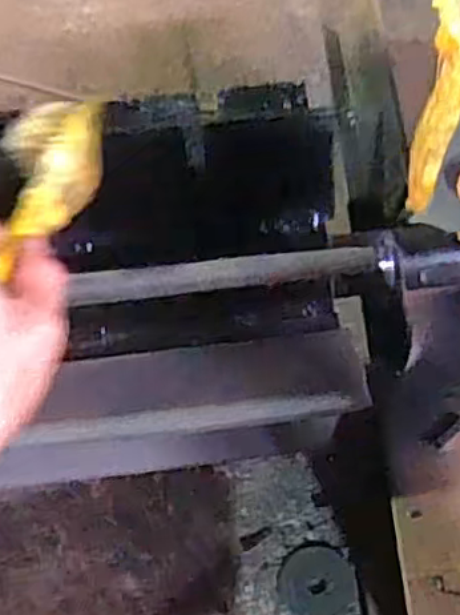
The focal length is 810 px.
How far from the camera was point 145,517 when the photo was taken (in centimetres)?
66.3

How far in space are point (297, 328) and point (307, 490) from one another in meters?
0.231

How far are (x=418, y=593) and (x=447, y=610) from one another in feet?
0.059

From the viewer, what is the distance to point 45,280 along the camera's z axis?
1.153 feet

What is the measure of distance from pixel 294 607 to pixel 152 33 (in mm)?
624

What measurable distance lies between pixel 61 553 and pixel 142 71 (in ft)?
1.681

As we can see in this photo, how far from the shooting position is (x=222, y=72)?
34.90 inches

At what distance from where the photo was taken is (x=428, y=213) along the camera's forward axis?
0.267 metres

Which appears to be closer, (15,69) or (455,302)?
(455,302)

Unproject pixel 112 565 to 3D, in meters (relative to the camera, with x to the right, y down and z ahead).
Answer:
(-0.095, 0.208, 0.647)

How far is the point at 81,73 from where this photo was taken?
902 millimetres

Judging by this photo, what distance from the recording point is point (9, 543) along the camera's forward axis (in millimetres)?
656

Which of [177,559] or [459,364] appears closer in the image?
[459,364]

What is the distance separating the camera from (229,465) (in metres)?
0.684

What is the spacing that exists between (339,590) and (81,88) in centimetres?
57.8

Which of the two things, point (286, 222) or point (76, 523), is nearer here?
point (286, 222)

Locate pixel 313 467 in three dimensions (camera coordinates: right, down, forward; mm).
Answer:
(70, 136, 678)

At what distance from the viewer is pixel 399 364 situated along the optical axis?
19.28 inches

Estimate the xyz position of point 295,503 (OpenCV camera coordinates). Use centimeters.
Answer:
(5.5, 16.4, 66.7)

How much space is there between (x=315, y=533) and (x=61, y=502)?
211 millimetres

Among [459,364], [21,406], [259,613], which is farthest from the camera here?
[259,613]

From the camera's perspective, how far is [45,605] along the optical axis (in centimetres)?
63.8

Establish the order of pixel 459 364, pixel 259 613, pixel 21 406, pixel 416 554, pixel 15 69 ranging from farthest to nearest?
pixel 15 69 > pixel 259 613 > pixel 459 364 > pixel 416 554 > pixel 21 406
